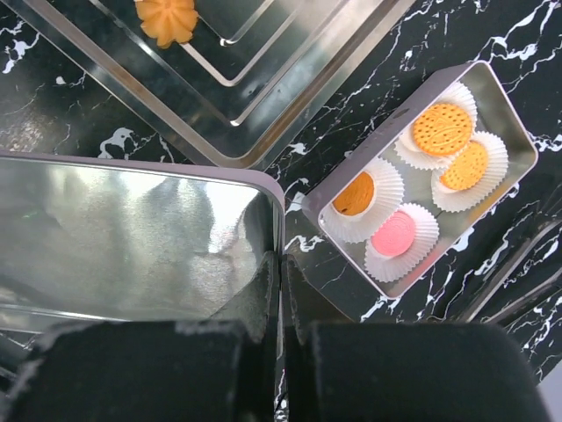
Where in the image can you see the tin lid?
(133, 238)

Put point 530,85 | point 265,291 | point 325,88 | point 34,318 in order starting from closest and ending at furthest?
point 265,291
point 34,318
point 325,88
point 530,85

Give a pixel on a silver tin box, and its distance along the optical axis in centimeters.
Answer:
[518, 149], 31.8 centimeters

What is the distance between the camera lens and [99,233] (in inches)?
5.85

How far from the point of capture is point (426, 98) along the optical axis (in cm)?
28.6

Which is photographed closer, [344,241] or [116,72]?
[116,72]

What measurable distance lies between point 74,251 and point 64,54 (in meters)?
0.169

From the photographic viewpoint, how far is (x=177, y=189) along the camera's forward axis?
13.1 cm

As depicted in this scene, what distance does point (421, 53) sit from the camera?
312 millimetres

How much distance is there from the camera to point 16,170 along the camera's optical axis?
13.1cm

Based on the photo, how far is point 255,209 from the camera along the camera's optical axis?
0.444ft

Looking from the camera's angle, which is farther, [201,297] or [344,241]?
[344,241]

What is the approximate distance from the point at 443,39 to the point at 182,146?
0.255 m

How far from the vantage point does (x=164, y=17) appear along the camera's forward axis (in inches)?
9.75

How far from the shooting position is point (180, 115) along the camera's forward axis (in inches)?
10.96

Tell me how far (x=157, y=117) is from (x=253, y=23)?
107mm

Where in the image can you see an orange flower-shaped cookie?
(168, 19)

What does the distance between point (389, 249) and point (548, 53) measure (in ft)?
0.834

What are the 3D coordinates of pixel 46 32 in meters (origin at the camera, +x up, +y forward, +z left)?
(0.128, 0.240, 0.168)

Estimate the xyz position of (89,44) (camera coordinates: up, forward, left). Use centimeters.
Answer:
(12.6, 25.1, 14.4)
